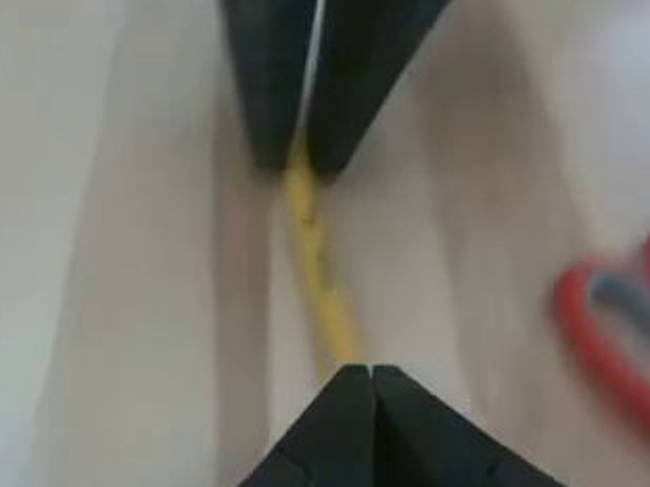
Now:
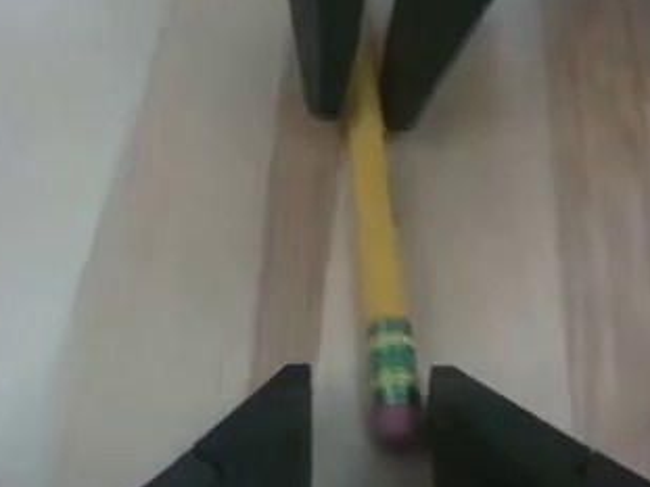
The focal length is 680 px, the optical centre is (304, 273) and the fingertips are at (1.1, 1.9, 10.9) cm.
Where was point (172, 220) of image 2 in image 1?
[133, 253]
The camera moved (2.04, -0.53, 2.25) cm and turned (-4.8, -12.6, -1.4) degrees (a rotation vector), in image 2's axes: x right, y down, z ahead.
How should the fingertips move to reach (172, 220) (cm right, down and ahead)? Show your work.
Match in image 1: (133, 253)
Lens distortion: small
Corrected for the turn = (133, 253) rotated by (4.8, 12.6, 1.4) degrees = (287, 195)
Parallax in x = 287 - 172 = 115 px
Pixels from centre = 287 - 304 = -17 px
Depth = (focal length · move right - pixels from centre · move ahead) / parallax = (680 · 2.04 - (-17) · 2.25) / 115 = (1387.2 - (-38.25)) / 115 = 1425.45 / 115 = 12.4 cm
Right of the camera = (x - centre x) · depth / focal length = (172 - 304) · 12.4 / 680 = -2.4 cm
Down from the camera = (y - centre y) · depth / focal length = (220 - 273) · 12.4 / 680 = -1.0 cm
Offset = (right, down, depth) - fingertips = (-2.4, -1.0, 12.4) - (1.1, 1.9, 10.9) = (-3.5, -2.9, 1.5) cm
Between the fingers? no
